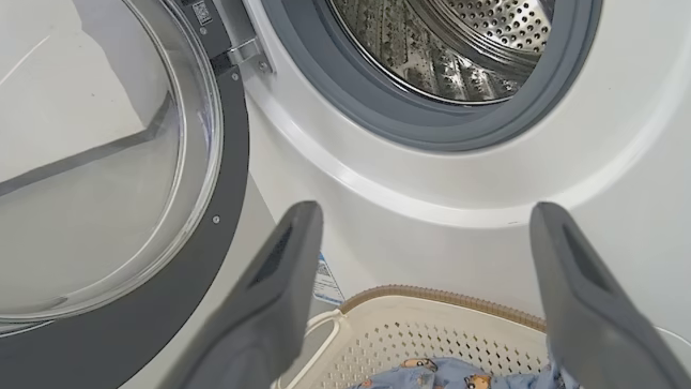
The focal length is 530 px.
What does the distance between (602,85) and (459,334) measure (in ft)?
1.006

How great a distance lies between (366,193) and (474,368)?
0.682ft

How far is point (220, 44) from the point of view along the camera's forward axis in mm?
496

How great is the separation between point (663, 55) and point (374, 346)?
1.365 feet

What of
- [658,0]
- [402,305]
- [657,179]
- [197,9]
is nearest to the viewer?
[658,0]

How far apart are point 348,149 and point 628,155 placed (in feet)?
0.907

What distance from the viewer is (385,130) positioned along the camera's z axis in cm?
49.5

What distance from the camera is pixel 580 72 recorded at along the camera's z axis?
0.351 metres

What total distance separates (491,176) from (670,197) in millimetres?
153

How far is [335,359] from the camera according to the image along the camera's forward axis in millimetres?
563

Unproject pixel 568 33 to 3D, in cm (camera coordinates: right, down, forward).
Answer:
(15.0, -10.8, 33.1)

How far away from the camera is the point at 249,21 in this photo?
50.9 centimetres

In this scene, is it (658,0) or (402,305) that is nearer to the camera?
(658,0)

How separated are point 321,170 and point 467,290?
0.198 metres

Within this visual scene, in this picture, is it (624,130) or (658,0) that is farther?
(624,130)

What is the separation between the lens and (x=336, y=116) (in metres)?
0.526

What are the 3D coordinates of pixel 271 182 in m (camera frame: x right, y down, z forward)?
(-0.089, -0.015, 0.655)

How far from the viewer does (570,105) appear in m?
0.369

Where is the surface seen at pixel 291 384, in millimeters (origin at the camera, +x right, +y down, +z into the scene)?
(-48, 175, 520)

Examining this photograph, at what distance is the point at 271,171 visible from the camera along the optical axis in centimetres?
64.2

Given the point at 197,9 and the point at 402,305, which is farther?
the point at 402,305

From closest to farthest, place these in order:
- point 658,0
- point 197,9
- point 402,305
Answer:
point 658,0 → point 197,9 → point 402,305

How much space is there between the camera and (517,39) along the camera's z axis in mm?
659
